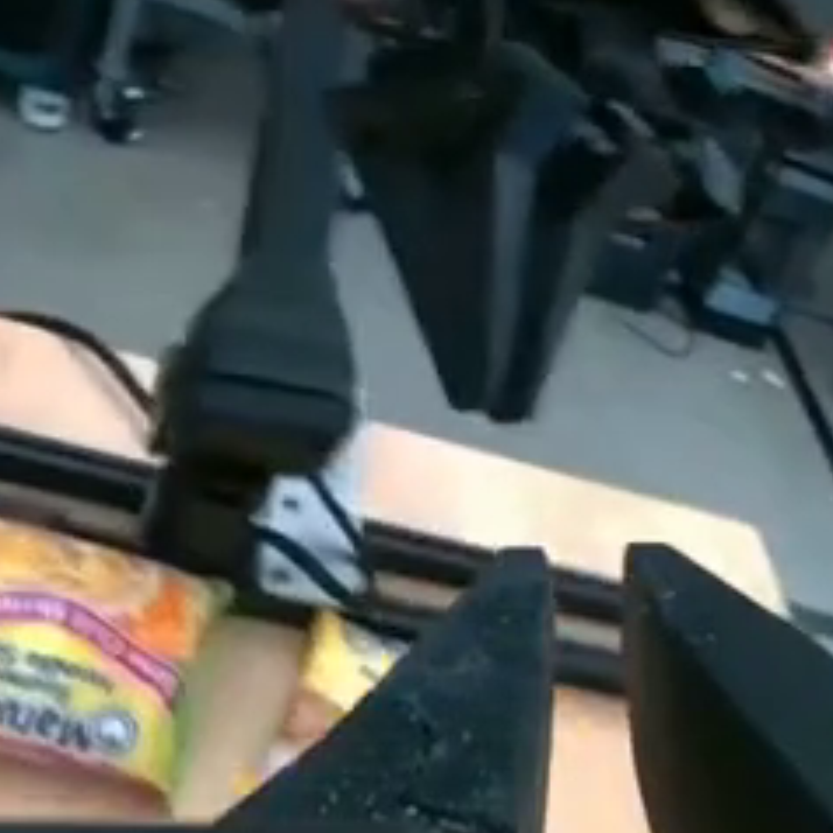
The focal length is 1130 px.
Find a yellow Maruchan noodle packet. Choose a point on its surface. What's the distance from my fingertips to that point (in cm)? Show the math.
Where the fingertips would meet: pixel (578, 589), depth ≈ 10.9 cm
Yellow Maruchan noodle packet: pixel (26, 652), depth ≈ 46.4 cm
Ahead = object depth - fingertip depth = 46.4 - 10.9 = 35.5 cm
Right of the fingertips ≈ -19.3 cm
Down from the fingertips ≈ 8.7 cm
Straight-line distance = √(ahead² + right² + down²) = √(35.5² + (-19.3)² + 8.7²) = 41.3 cm
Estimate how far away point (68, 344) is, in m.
0.676
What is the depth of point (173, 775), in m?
0.476
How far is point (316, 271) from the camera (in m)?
0.511
